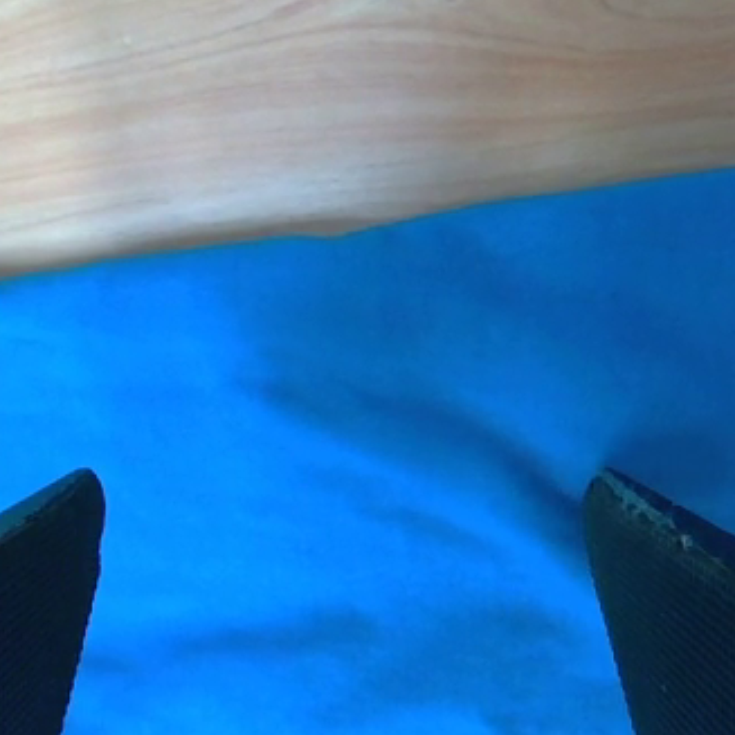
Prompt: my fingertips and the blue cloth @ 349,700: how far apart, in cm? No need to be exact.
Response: About 6 cm

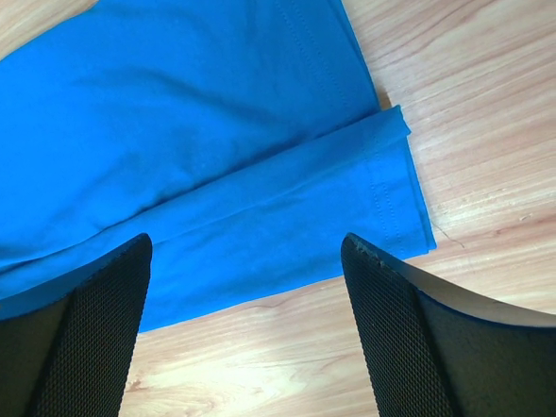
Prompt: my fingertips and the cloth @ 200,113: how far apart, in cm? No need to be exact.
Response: About 9 cm

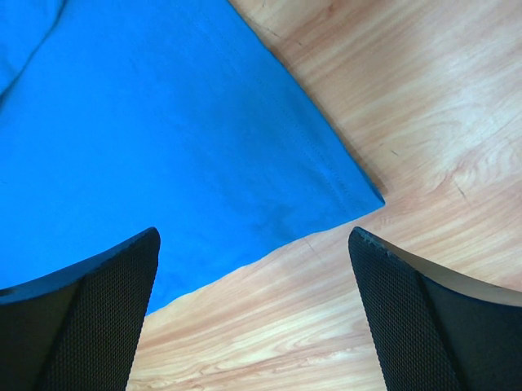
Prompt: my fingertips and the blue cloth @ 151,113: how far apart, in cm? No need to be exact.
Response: About 11 cm

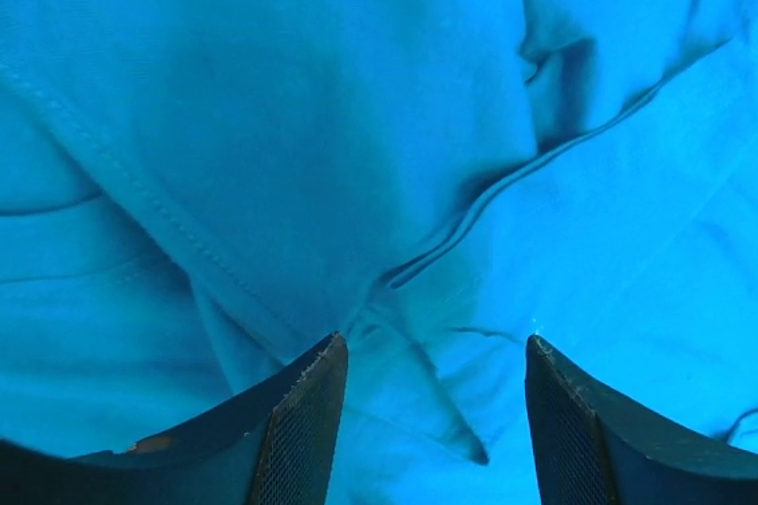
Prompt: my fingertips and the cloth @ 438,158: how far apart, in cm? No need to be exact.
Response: About 6 cm

